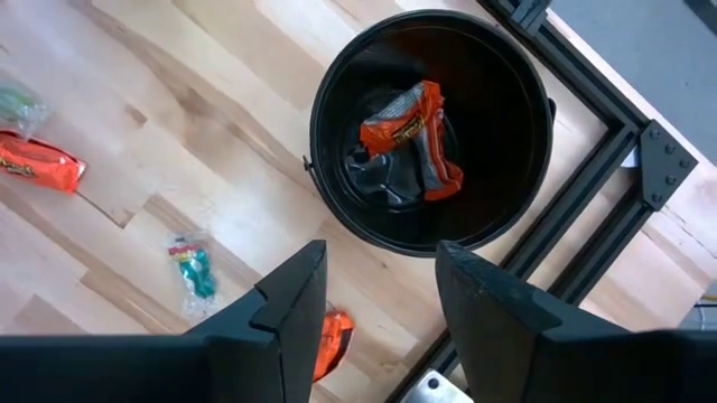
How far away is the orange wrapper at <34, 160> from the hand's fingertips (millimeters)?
Around 324 millimeters
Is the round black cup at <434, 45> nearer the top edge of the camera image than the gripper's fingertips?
Yes
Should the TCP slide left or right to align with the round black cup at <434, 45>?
Right
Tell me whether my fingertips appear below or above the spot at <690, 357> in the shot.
Above
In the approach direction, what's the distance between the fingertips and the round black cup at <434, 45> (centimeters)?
Around 17.0 centimeters
